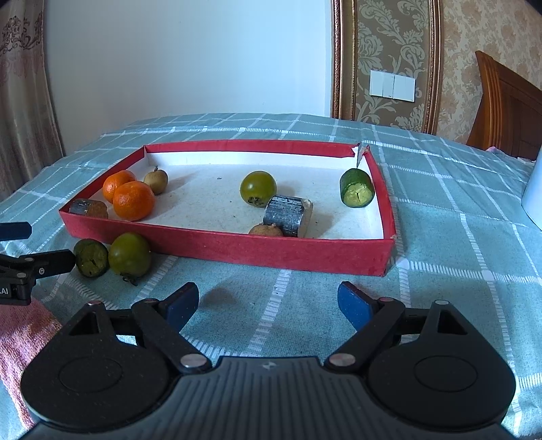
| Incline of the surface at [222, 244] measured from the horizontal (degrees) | 84° |
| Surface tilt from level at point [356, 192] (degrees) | 80° |
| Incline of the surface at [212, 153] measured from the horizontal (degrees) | 67° |
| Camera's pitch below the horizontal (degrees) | 35° |
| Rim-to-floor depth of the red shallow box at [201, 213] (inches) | 1.2 inches |
